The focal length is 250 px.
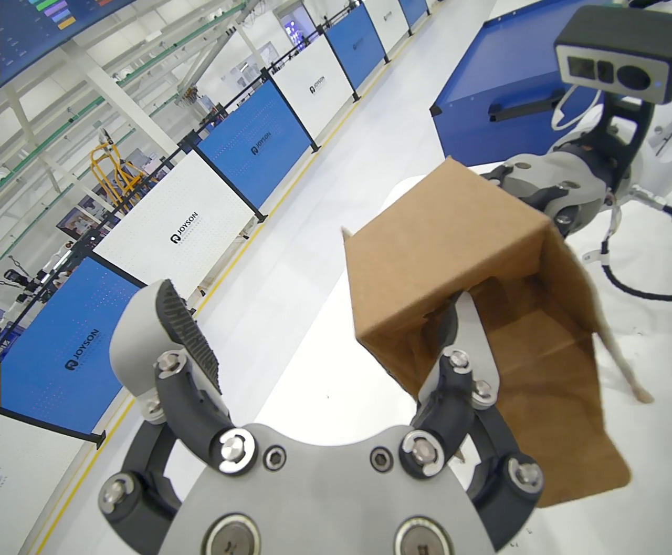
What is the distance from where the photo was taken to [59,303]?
1.965 m

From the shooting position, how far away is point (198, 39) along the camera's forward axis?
4979 mm

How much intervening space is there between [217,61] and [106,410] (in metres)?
6.583

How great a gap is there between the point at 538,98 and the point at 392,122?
2650 millimetres

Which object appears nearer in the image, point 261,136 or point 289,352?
point 289,352

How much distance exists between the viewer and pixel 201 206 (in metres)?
2.688

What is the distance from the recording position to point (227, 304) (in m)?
2.378

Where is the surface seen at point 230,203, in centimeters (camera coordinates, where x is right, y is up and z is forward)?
(-111.0, 92.0, 289.2)

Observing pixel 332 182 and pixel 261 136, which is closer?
pixel 332 182

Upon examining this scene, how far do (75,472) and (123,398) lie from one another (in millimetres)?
783

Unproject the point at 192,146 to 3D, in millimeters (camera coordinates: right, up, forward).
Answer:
(-1396, 1422, 2560)

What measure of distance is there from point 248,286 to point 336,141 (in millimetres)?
2316

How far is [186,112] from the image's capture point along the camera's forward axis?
220.14 inches

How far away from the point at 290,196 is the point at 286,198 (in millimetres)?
61

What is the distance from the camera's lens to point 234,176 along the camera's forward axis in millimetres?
2884

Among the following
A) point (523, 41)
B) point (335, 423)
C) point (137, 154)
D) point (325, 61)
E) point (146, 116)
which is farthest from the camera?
point (137, 154)

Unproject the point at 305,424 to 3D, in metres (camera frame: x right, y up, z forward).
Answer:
(-0.037, -0.250, 0.442)

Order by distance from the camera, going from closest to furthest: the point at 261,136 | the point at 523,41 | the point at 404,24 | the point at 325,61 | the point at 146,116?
the point at 523,41
the point at 146,116
the point at 261,136
the point at 325,61
the point at 404,24

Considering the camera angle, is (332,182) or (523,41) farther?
(332,182)

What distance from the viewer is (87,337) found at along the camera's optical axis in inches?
83.43

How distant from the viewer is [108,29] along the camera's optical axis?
3577 millimetres

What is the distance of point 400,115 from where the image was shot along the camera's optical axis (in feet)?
8.780

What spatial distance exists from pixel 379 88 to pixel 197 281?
3.772 metres
